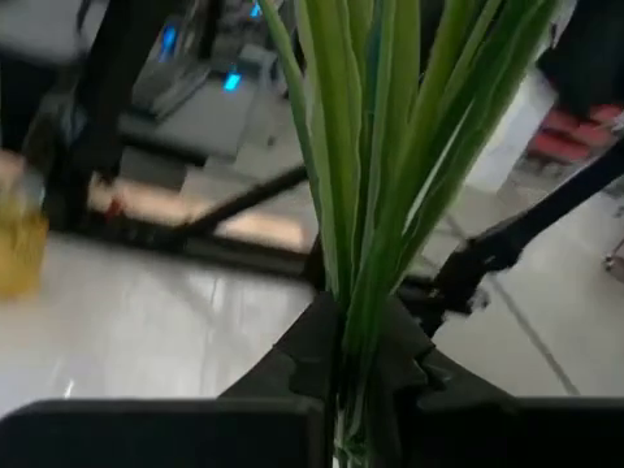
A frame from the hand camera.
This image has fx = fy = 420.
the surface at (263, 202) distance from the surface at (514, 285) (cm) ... 279.9
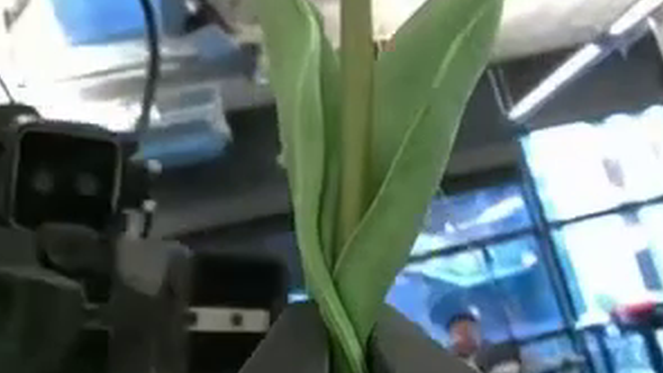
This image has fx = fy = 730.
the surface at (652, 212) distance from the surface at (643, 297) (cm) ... 55.0
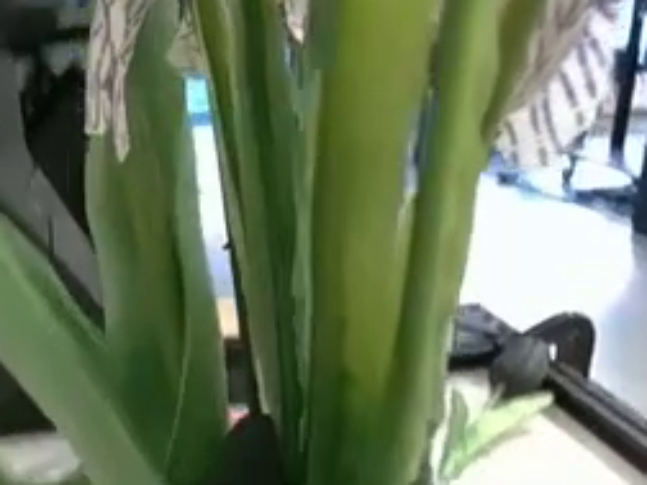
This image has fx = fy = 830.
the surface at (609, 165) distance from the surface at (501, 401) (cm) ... 394.9
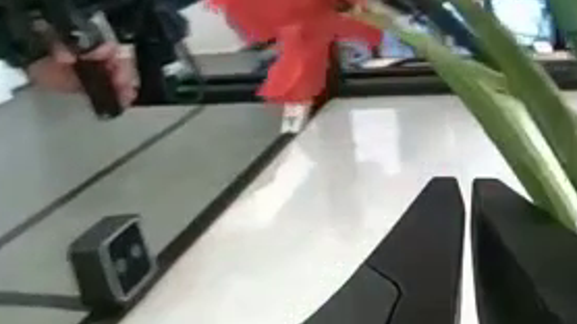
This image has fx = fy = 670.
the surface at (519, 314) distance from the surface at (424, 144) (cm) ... 59.9
